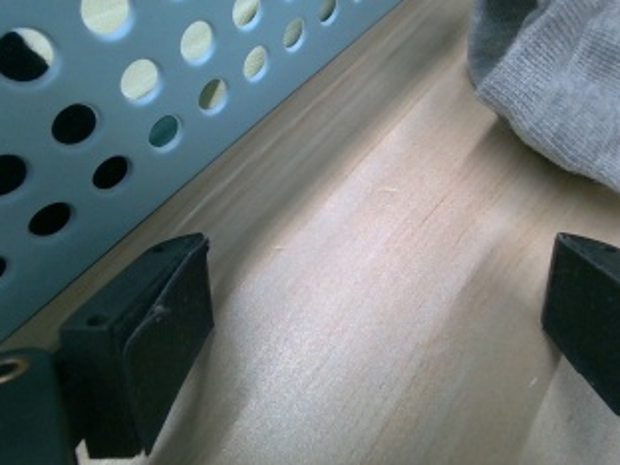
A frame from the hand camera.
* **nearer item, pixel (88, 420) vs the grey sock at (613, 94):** pixel (88, 420)
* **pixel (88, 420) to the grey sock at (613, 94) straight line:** 12.8 cm
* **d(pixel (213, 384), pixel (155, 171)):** 5.1 cm
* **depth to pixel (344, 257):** 10.9 cm
